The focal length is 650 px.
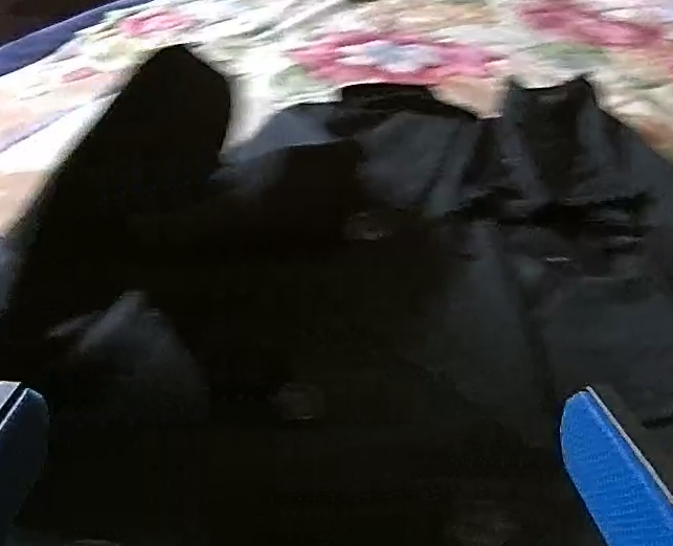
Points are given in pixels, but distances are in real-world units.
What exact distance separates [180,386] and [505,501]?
0.128 m

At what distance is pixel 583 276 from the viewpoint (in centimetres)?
31.0

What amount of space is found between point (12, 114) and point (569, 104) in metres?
0.452

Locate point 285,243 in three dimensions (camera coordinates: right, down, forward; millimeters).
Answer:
(-25, -14, 316)

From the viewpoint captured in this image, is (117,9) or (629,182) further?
(117,9)

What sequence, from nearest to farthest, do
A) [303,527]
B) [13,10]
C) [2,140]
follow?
[303,527]
[2,140]
[13,10]

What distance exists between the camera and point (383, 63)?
0.593 metres

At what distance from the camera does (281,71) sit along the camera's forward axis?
567 mm

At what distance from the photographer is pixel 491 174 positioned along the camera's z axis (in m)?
0.375

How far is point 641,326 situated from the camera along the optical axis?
0.902ft

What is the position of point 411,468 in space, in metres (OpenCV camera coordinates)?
(0.026, 0.068, 0.220)

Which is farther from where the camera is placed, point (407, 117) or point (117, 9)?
point (117, 9)

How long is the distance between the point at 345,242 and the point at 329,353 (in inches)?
3.10

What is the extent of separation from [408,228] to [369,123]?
0.113 metres

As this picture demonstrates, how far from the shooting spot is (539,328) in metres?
0.281

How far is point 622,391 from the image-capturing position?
24.5cm

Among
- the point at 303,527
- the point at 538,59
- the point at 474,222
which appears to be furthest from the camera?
the point at 538,59

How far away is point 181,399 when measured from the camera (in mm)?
243

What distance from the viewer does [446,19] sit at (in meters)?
0.725

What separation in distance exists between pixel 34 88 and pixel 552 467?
1.806 ft

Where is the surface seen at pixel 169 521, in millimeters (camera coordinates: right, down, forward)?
(-52, 81, 196)

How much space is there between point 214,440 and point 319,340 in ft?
0.219
